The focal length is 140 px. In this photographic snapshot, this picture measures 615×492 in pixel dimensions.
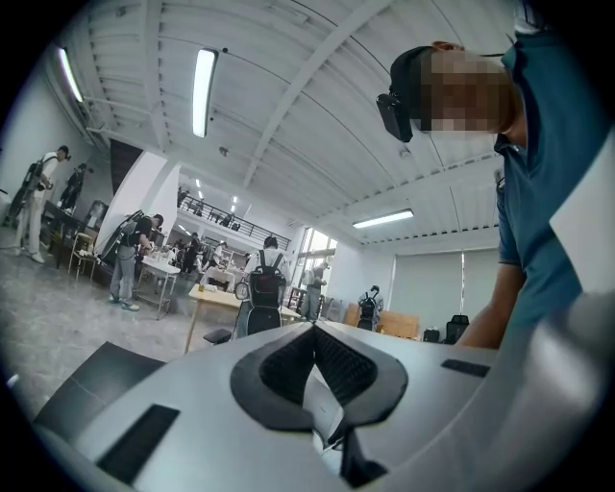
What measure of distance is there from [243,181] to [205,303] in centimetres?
235.3

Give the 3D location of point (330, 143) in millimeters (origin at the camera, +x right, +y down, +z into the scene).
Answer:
(273, -1311, 1602)

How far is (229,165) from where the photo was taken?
7.695ft

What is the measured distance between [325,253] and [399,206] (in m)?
3.442

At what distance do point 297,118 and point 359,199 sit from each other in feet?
5.603

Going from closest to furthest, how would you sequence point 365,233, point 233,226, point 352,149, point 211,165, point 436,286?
point 352,149
point 211,165
point 436,286
point 365,233
point 233,226

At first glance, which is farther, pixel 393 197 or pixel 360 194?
pixel 360 194

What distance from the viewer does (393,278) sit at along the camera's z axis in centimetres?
357.1

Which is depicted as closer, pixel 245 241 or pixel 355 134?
pixel 355 134

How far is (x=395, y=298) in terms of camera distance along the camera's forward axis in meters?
3.375

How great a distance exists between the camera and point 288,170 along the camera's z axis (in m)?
2.260

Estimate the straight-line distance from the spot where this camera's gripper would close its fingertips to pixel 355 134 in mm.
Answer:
1938

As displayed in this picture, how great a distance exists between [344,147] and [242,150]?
1581 millimetres

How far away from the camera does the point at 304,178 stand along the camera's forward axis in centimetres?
237.1

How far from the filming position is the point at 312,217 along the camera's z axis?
353.5cm

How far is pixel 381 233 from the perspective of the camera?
3.620 m

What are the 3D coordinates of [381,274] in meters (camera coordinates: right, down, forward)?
(2.045, 0.790, 3.798)

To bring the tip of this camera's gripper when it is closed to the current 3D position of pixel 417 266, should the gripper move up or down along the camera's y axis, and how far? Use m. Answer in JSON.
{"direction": "down", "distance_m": 0.461}

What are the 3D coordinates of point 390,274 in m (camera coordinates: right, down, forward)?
(2.218, 0.756, 3.571)

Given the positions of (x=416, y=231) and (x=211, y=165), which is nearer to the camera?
(x=211, y=165)

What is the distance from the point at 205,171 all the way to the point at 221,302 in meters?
2.393

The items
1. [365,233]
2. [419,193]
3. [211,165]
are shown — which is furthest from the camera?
[365,233]

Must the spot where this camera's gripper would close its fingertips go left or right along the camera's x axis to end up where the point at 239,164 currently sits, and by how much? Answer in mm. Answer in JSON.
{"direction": "left", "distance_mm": 1266}

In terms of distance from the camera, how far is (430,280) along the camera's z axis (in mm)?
2813

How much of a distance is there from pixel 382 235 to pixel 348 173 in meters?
2.341

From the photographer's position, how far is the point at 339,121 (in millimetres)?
1289

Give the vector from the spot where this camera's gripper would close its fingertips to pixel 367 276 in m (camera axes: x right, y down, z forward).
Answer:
(1.766, 0.846, 4.017)
